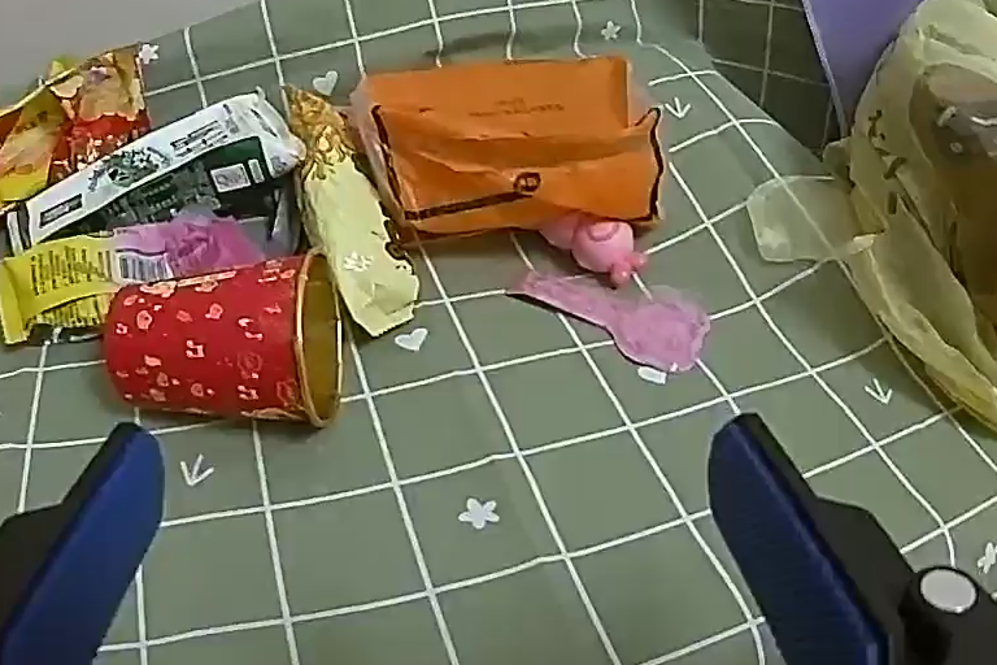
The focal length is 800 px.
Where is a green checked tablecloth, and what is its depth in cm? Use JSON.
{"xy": [442, 634], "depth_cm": 23.6}
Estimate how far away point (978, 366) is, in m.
0.280
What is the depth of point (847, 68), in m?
0.418
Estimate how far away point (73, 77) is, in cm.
41.5
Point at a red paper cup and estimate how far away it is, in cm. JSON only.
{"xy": [221, 355], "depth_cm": 28.5}
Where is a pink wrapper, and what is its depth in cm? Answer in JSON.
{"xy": [630, 322], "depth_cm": 35.8}
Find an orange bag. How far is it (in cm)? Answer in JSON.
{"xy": [519, 160], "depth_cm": 37.0}
